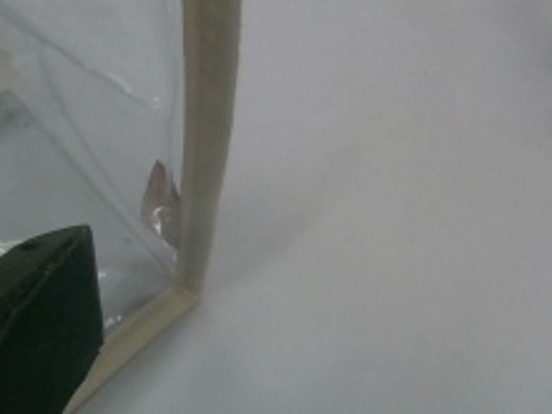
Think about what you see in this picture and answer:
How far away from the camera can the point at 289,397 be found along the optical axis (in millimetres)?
203

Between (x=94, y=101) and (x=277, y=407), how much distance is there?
0.492ft

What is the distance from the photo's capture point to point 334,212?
10.02 inches

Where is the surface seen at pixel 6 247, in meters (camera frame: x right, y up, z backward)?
(-0.096, -0.014, -0.195)

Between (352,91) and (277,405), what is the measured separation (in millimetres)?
175

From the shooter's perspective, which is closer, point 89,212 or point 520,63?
point 89,212

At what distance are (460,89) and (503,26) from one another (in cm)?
9.4

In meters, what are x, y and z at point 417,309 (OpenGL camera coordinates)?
(0.064, -0.046, -0.243)

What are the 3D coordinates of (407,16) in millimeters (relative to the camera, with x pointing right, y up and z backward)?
(86, 125, -356)

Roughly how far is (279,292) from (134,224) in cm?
6.4

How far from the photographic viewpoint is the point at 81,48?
252 mm

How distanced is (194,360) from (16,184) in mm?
94

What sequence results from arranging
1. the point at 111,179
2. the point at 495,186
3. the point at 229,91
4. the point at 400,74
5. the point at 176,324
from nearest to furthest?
the point at 229,91 → the point at 176,324 → the point at 111,179 → the point at 495,186 → the point at 400,74

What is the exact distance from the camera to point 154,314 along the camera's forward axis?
194 millimetres

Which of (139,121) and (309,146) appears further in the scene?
(309,146)

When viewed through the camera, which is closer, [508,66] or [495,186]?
[495,186]

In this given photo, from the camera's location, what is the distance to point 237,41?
10.6 cm

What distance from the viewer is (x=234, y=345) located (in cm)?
20.6

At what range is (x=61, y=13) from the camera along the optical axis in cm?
25.9

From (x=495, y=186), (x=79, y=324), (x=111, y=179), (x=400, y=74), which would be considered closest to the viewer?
(x=79, y=324)

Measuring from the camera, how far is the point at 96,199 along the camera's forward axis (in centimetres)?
21.6

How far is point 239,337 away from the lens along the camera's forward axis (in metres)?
0.208
